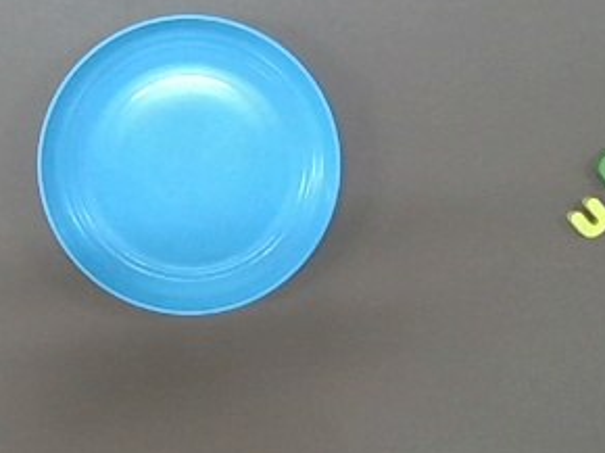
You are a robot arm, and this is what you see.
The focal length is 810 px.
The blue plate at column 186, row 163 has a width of 197 millimetres.
